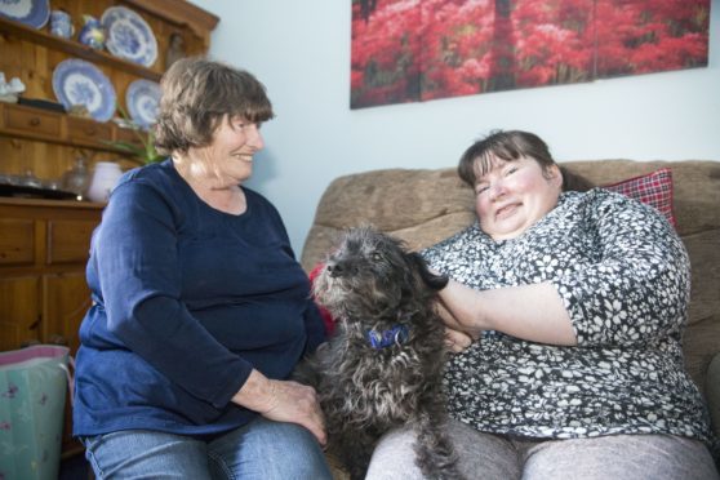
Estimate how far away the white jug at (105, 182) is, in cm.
301.6
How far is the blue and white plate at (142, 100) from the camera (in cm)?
363.3
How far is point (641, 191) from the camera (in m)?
1.687
